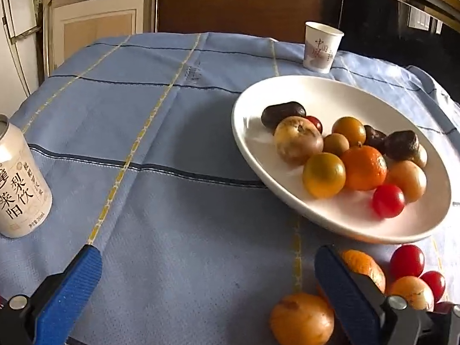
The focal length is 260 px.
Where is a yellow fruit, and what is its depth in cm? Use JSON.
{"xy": [323, 175], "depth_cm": 18.9}
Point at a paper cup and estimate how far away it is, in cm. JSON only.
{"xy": [323, 39], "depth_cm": 37.6}
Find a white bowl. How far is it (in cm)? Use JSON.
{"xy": [347, 214], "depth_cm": 19.7}
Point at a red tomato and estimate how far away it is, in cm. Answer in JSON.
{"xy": [387, 198], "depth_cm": 18.1}
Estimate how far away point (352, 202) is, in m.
0.206
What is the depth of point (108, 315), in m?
0.147
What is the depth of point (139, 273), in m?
0.170
